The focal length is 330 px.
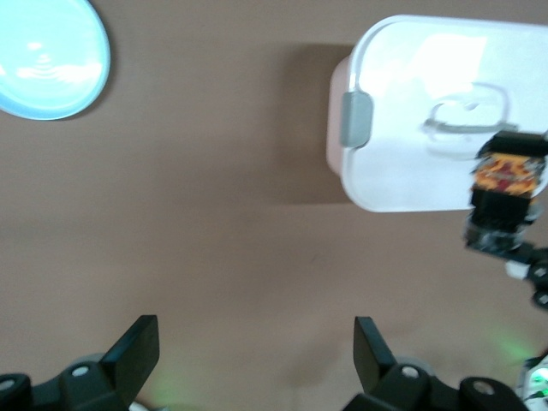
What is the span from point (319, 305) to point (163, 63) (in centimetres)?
50.0

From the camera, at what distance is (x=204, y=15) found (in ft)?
1.550

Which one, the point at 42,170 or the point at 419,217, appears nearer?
the point at 42,170

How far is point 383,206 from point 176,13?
0.394 m

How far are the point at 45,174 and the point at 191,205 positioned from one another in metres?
0.216

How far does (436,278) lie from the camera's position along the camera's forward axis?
2.261 feet

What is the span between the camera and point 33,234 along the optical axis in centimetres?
50.9

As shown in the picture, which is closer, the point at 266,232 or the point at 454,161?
the point at 454,161

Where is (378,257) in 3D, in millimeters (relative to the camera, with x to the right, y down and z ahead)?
(199, 94, 646)

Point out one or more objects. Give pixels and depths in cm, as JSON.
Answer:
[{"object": "switch", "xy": [509, 174], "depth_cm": 30.8}]

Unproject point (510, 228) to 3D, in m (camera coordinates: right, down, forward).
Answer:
(0.223, 0.018, 0.313)

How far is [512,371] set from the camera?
32.23 inches

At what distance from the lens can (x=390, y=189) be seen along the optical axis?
0.438m

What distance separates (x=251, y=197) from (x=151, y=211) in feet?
0.538

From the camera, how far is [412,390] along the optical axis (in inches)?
3.77

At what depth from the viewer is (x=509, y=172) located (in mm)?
308

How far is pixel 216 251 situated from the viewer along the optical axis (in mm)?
576

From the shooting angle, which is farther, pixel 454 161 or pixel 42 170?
pixel 42 170
